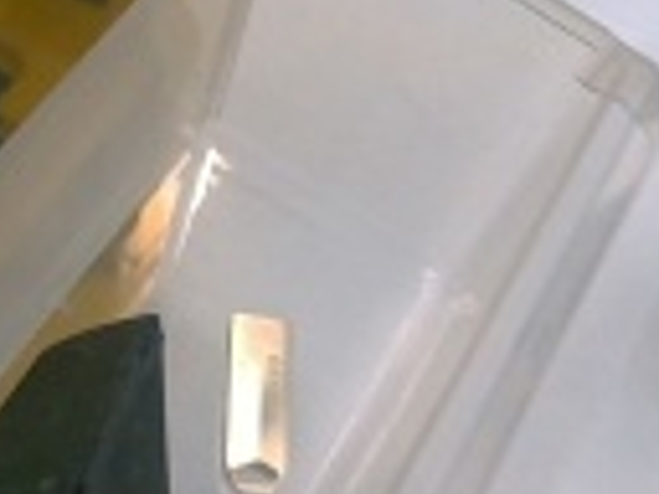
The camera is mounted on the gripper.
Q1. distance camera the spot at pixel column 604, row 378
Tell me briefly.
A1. The distance from the camera to the spot at pixel column 604, row 378 is 39.3 centimeters.

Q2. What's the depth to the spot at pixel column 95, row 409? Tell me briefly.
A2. The spot at pixel column 95, row 409 has a depth from the camera of 8.7 centimeters.

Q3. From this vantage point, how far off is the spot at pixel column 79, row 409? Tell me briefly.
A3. The z-distance from the camera to the spot at pixel column 79, row 409 is 8.7 centimeters.

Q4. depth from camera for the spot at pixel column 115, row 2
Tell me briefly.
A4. The spot at pixel column 115, row 2 lies at roughly 25.4 centimeters from the camera.

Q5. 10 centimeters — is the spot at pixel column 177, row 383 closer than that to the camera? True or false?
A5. false

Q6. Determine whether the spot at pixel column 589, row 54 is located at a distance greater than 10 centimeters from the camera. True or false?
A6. true

